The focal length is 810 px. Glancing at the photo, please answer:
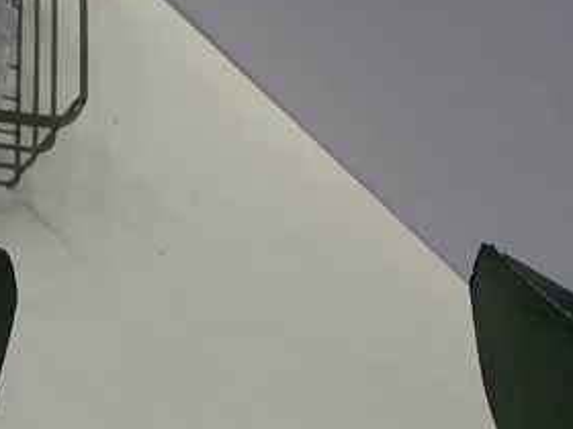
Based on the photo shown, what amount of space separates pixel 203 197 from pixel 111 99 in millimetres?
106

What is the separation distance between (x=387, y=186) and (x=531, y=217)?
122mm

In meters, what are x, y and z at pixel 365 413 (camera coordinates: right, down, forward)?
(0.055, 0.140, 0.577)

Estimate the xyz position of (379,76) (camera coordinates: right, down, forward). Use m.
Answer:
(0.075, -0.112, 0.645)

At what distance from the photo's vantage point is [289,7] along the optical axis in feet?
2.14

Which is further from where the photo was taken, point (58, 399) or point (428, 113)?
point (428, 113)

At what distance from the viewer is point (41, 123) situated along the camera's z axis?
437 mm

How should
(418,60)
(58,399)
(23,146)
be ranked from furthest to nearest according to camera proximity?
(418,60), (23,146), (58,399)

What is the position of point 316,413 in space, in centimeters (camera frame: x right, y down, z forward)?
(2.0, 13.5, 55.6)

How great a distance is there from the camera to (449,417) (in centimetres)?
61.3

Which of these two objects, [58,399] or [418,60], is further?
[418,60]

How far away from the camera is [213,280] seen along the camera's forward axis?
573 millimetres

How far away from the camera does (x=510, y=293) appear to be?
0.13m

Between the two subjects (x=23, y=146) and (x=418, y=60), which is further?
(x=418, y=60)

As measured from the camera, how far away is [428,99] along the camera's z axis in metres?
0.63

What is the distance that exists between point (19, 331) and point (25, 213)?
86 mm

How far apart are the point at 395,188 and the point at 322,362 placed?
0.18 meters

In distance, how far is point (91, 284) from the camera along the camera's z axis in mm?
523

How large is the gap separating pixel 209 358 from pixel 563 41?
32.6 centimetres

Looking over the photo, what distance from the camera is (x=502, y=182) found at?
2.098 feet

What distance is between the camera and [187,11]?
28.00 inches

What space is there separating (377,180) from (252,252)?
0.15m

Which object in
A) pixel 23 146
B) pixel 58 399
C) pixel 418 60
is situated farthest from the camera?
pixel 418 60
